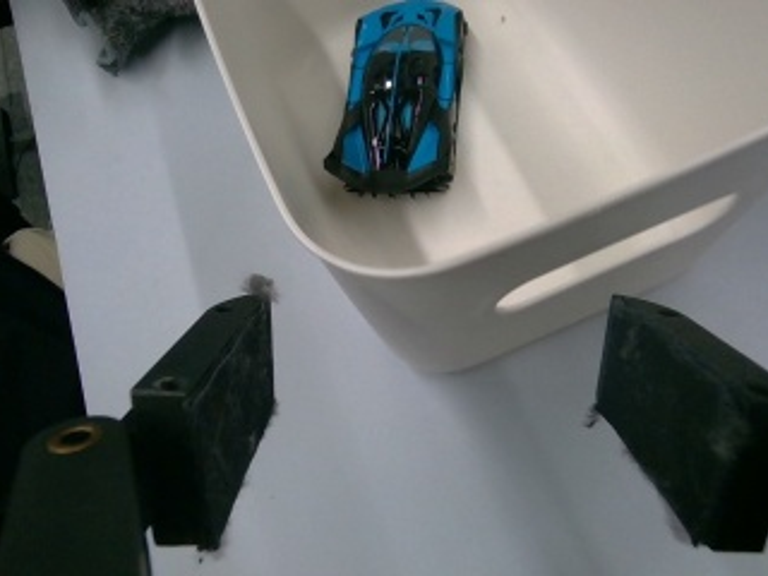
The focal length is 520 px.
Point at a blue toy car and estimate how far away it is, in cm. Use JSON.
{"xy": [399, 97], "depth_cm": 28.6}
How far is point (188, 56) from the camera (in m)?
0.38
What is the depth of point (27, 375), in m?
0.36
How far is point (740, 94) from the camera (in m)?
0.21
